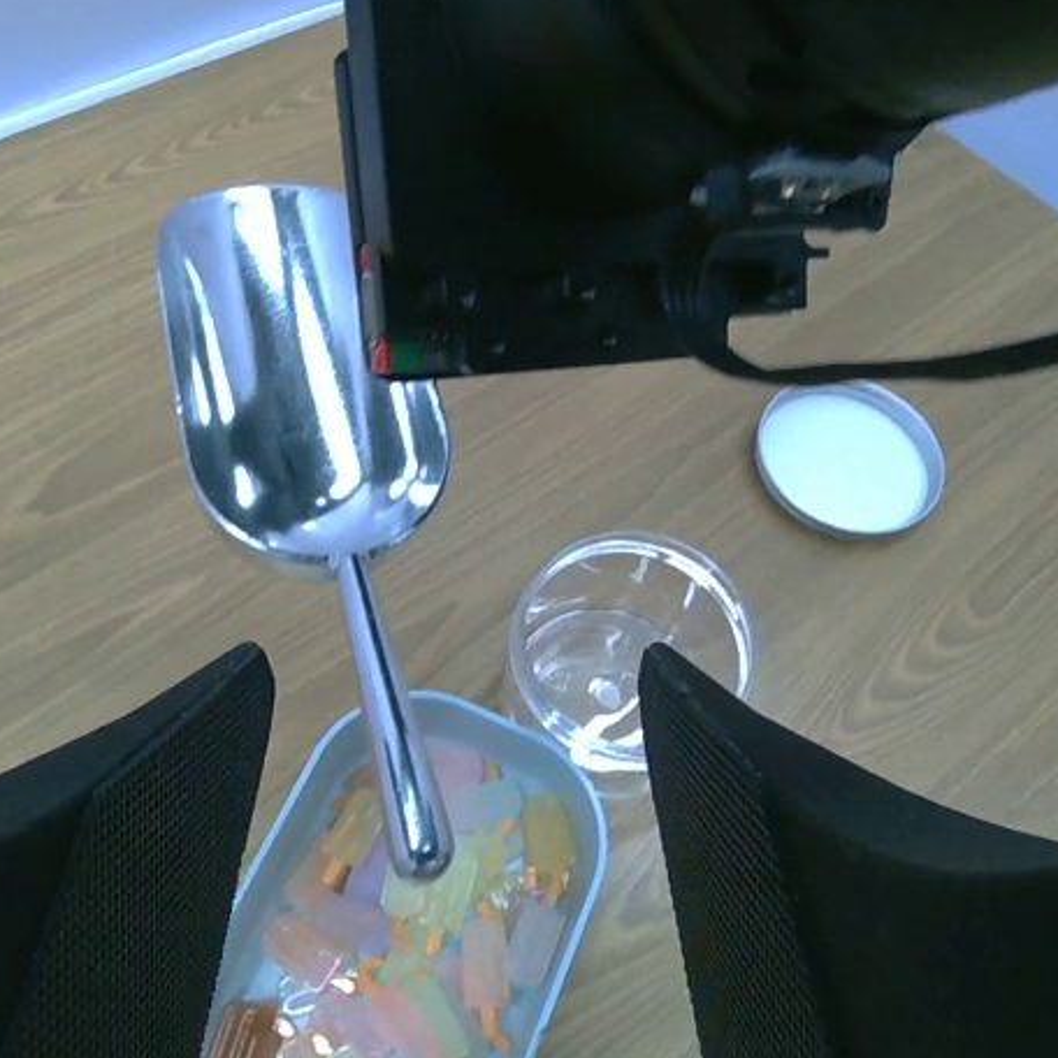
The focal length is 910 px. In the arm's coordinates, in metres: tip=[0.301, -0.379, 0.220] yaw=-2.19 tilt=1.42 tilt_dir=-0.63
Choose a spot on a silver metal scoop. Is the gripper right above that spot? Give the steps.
Silver metal scoop: pixel (321, 460)
Spot straight below the gripper: (436, 890)
Gap right in the picture ≈ -0.029 m
Gap up in the picture ≈ 0.059 m
Picture right, in the arm's axes = (cos(yaw), sin(yaw)) = (cos(-2.19), sin(-2.19)) = (-0.580, -0.814)
Picture up, in the arm's axes = (-sin(yaw), cos(yaw)) = (0.814, -0.580)
Move = gap right * picture right + gap up * picture up = -0.029 * (-0.580, -0.814) + 0.059 * (0.814, -0.580) = (0.065, -0.011) m
Goal = tip + move = (0.301, -0.379) + (0.065, -0.011) = (0.366, -0.390) m
Length of the move = sqrt(0.065^2 + (-0.011)^2) = 0.066 m
Lined up (within 0.02 m)? 0.066 >= 0.02, so no
